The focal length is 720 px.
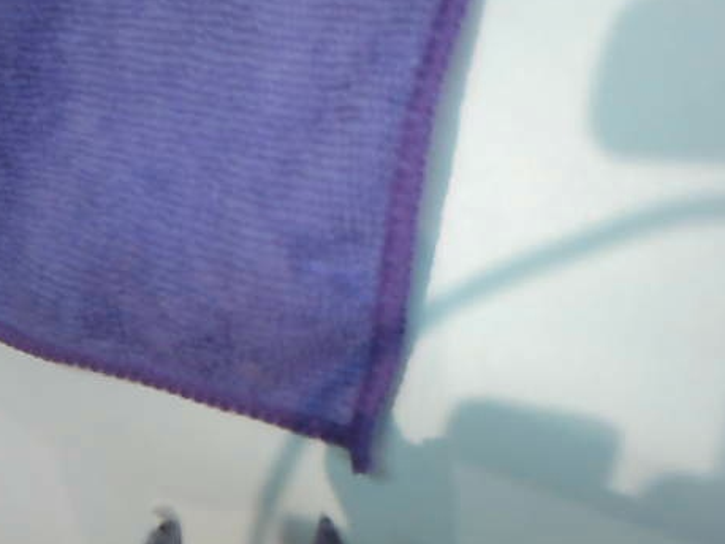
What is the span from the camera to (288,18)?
13.0cm

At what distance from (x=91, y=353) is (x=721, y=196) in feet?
0.407

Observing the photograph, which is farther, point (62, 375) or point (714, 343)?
point (62, 375)

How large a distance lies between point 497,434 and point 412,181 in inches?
1.76

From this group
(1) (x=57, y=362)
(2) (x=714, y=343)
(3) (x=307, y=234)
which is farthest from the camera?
(1) (x=57, y=362)

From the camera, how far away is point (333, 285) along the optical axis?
0.420 feet

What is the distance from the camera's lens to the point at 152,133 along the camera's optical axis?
0.145 metres

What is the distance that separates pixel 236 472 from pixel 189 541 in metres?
0.022

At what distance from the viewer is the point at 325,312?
0.130 meters

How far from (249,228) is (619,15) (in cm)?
7.2

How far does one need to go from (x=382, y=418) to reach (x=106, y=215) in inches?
2.75

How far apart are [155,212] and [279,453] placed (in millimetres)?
54

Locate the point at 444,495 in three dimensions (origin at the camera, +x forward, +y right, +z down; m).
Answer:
(0.129, 0.014, 0.039)

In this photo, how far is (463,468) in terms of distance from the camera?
12.7 cm

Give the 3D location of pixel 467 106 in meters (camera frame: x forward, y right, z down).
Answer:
(0.119, 0.017, -0.027)

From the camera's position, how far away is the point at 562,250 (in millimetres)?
115

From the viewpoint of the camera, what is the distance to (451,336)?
125 millimetres

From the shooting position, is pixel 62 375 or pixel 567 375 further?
pixel 62 375

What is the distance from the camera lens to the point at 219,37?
0.136 meters

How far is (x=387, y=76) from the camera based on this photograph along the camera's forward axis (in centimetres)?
12.2

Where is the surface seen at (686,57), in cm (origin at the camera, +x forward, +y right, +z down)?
(10.5, 4.6, -3.1)

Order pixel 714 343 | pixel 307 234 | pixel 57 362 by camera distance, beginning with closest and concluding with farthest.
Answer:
1. pixel 714 343
2. pixel 307 234
3. pixel 57 362
